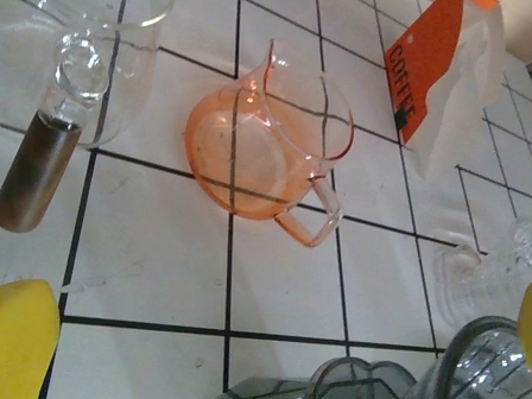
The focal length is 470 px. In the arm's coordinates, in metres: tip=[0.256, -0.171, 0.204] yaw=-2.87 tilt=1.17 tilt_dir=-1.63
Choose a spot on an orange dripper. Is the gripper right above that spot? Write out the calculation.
Orange dripper: pixel (261, 149)
Going straight down, the gripper lands at: (40, 388)
Error right in the image ≈ 0.118 m
Error up in the image ≈ 0.178 m
Image right, in the arm's axes = (cos(yaw), sin(yaw)) = (cos(-2.87), sin(-2.87)) = (-0.963, -0.268)
Image up, in the arm's axes = (-sin(yaw), cos(yaw)) = (0.268, -0.963)
Move = error right * image right + error up * image up = 0.118 * (-0.963, -0.268) + 0.178 * (0.268, -0.963) = (-0.066, -0.203) m
Target = tip + move = (0.256, -0.171) + (-0.066, -0.203) = (0.190, -0.374) m
Distance to move = sqrt((-0.066)^2 + (-0.203)^2) = 0.213 m
Lined up (within 0.02 m)? 0.213 >= 0.02, so no
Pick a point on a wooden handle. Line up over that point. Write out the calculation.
Wooden handle: pixel (35, 173)
Going straight down, the gripper lands at: (40, 388)
Error right in the image ≈ -0.038 m
Error up in the image ≈ 0.075 m
Image right, in the arm's axes = (cos(yaw), sin(yaw)) = (cos(-2.87), sin(-2.87)) = (-0.963, -0.268)
Image up, in the arm's axes = (-sin(yaw), cos(yaw)) = (0.268, -0.963)
Move = error right * image right + error up * image up = -0.038 * (-0.963, -0.268) + 0.075 * (0.268, -0.963) = (0.057, -0.062) m
Target = tip + move = (0.256, -0.171) + (0.057, -0.062) = (0.313, -0.233) m
Distance to move = sqrt(0.057^2 + (-0.062)^2) = 0.084 m
Already lined up (within 0.02 m)? 0.084 >= 0.02, so no
